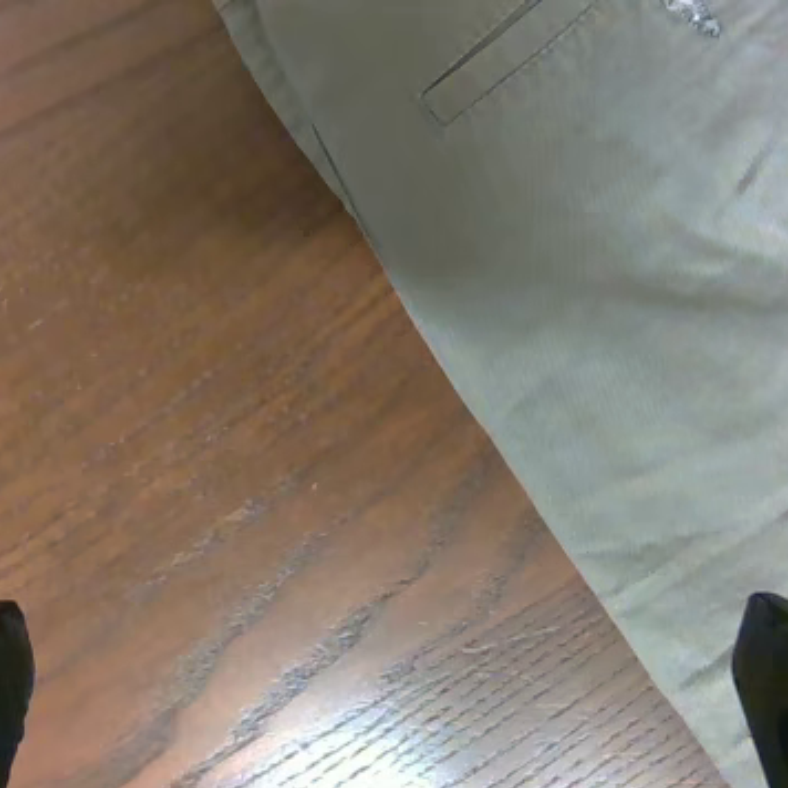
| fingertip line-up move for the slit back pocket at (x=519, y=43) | 3.7 cm right and 7.7 cm up. |
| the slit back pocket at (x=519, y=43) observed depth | 18.8 cm. |
